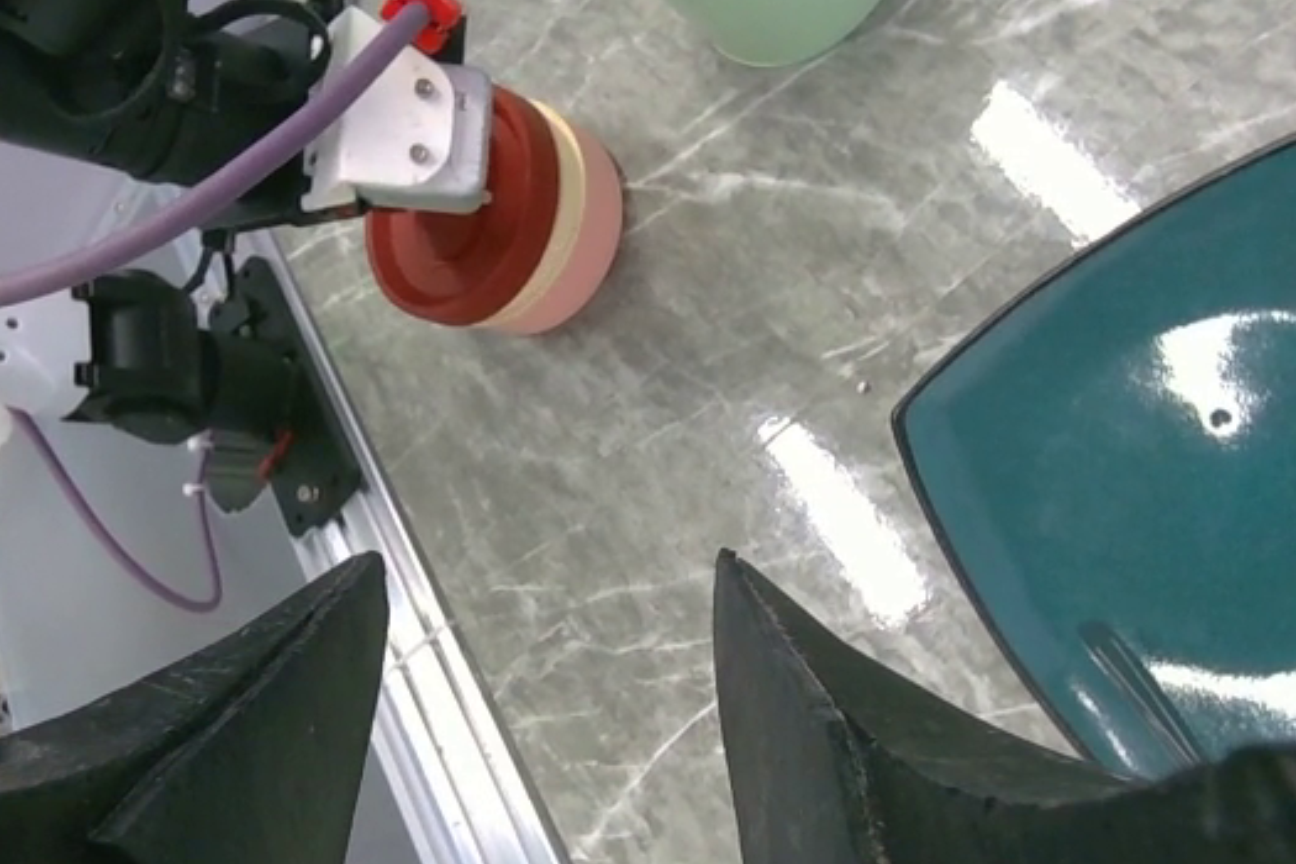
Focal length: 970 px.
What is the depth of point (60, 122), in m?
0.290
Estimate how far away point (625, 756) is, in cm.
46.6
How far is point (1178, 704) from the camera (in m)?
0.315
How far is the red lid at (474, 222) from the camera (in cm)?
45.7
